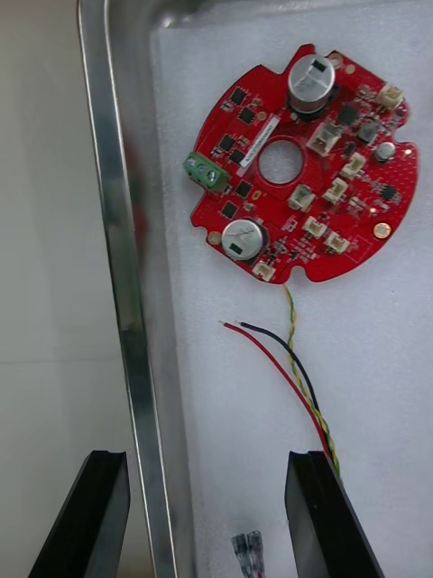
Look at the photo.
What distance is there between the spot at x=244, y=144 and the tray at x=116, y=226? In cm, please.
The distance is about 6.3 centimeters.
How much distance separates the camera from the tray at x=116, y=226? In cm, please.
Its depth is about 13.6 centimeters.
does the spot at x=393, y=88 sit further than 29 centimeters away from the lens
Nope.
